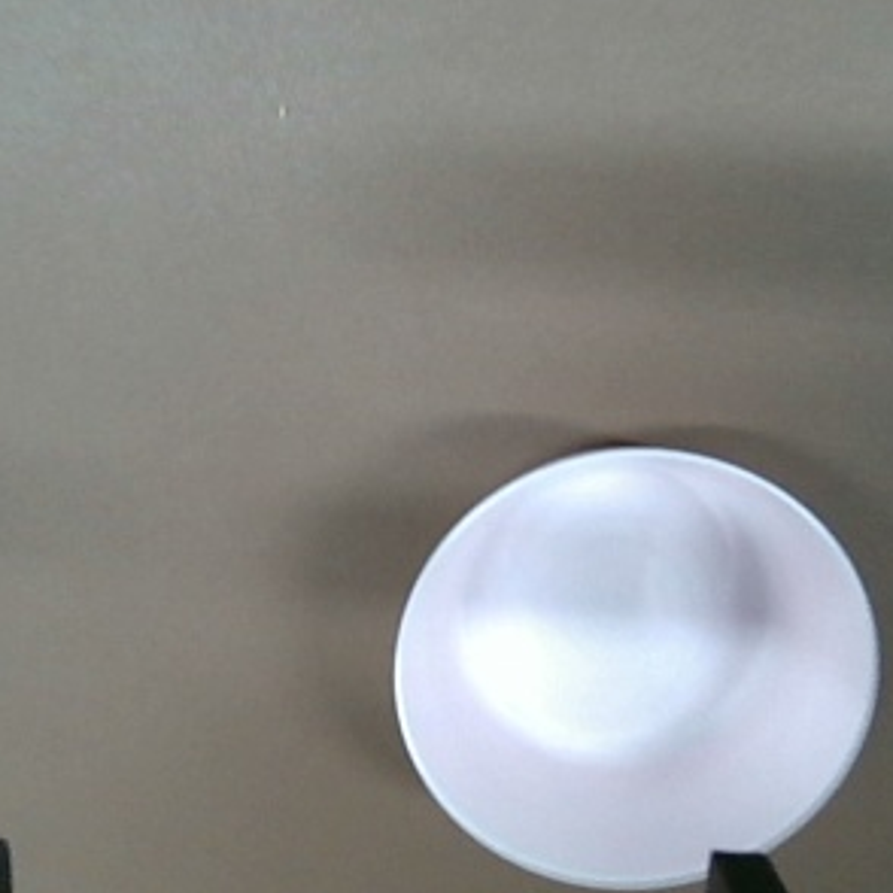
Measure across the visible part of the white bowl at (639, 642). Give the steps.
Real size ~ 12.0 cm
Opposite edges: (396, 668), (876, 668)
Apparent size = 876 - 396 = 480 px
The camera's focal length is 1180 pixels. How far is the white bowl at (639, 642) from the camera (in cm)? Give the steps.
Depth = focal length * real size / apparent size = 1180 * 12.0 / 480 = 29.5 cm
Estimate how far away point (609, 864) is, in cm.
30.5
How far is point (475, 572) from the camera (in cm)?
32.0
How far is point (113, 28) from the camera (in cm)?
29.0
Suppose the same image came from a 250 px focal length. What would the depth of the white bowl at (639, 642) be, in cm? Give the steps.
Depth = focal length * real size / apparent size = 250 * 12.0 / 480 = 6.2 cm
